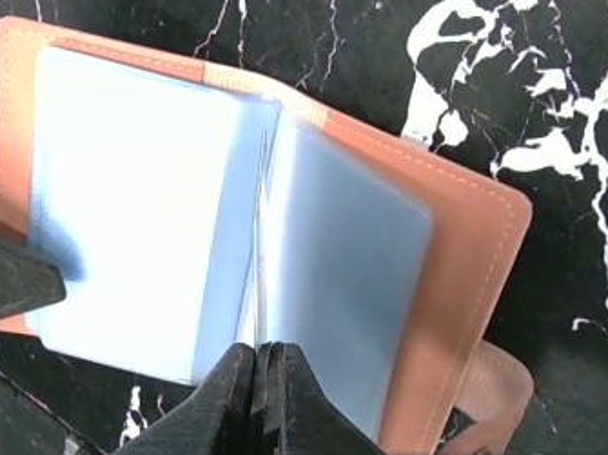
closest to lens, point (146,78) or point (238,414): point (238,414)
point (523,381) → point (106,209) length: 13 centimeters
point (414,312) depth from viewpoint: 19 centimeters
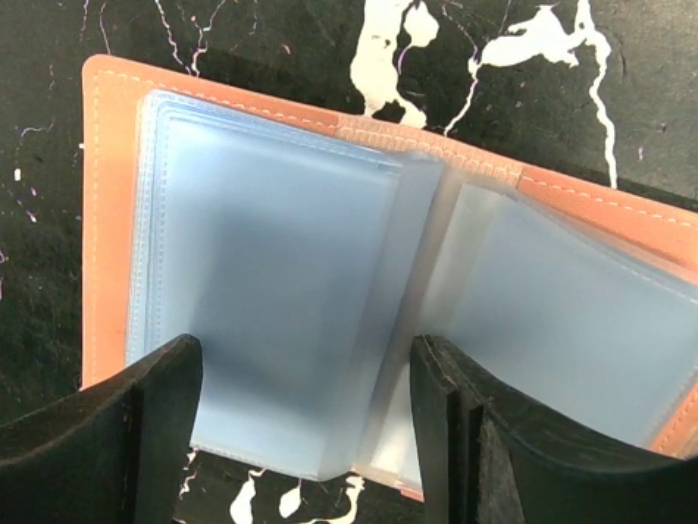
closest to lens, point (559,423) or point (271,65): point (559,423)
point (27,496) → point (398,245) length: 9 centimeters
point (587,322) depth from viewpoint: 13 centimeters
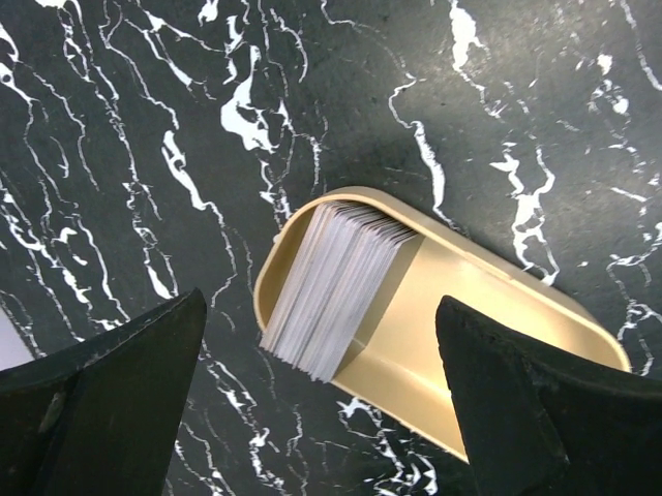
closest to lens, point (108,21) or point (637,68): point (637,68)
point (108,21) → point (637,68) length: 28 centimeters
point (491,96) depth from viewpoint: 21 centimeters
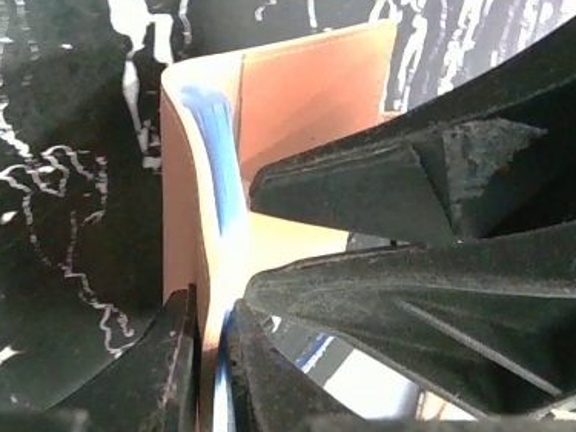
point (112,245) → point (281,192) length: 5 centimeters
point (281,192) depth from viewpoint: 17 centimeters
